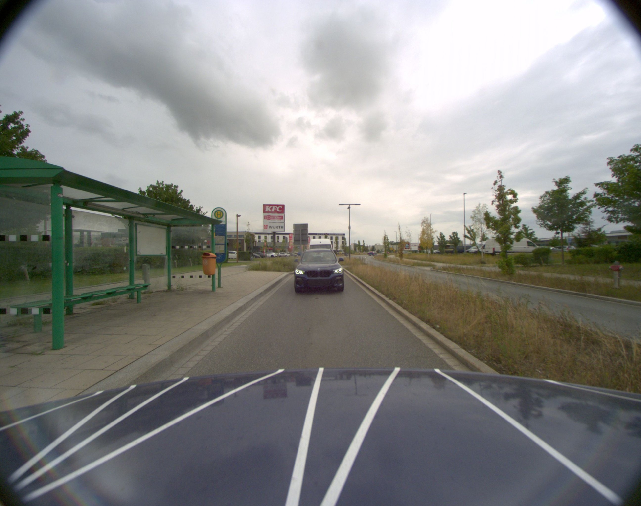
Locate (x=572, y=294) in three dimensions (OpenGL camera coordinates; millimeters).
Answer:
(9188, -1444, -8244)

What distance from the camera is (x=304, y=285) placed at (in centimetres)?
779

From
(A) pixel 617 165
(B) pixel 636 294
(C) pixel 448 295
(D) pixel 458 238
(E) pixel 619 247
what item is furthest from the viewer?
(D) pixel 458 238

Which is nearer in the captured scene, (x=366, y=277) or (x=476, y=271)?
(x=366, y=277)

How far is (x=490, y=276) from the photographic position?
12683 millimetres

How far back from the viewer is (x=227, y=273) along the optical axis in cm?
1469

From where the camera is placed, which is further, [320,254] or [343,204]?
[343,204]

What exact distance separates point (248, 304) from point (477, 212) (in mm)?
27931

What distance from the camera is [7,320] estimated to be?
10.7 feet

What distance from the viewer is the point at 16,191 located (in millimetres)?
2939

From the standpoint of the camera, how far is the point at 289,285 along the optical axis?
11.1 metres

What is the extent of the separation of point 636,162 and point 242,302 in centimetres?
2072

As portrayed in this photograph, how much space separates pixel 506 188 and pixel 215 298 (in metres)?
15.9

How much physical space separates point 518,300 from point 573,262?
648 inches

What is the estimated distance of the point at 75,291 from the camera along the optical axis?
739cm

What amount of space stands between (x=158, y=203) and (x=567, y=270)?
1161 inches

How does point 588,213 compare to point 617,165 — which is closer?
point 617,165

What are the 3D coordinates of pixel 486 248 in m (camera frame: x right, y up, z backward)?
(24.25, 0.97, -33.14)

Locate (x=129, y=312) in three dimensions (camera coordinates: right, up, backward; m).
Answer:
(-4.60, -1.36, -5.39)

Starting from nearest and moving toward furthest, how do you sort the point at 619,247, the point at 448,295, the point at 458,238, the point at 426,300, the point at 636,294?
the point at 426,300
the point at 448,295
the point at 636,294
the point at 619,247
the point at 458,238

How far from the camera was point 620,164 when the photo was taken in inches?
476

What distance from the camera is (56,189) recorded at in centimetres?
295

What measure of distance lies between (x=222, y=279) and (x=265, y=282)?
7.91 feet
